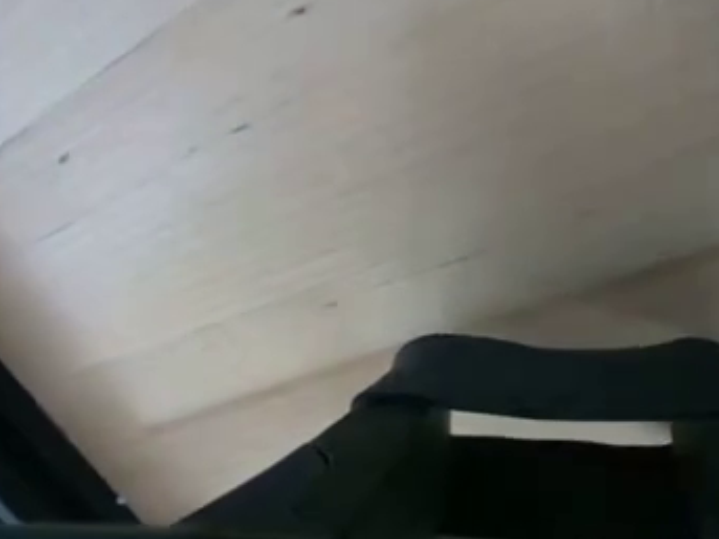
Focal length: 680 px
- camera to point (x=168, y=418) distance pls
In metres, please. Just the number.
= 0.149
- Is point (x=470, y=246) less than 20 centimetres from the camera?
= yes
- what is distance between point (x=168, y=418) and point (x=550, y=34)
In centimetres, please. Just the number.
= 11.1
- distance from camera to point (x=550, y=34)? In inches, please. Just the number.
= 3.1
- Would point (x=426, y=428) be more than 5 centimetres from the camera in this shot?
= yes
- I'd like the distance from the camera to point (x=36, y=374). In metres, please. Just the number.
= 0.161
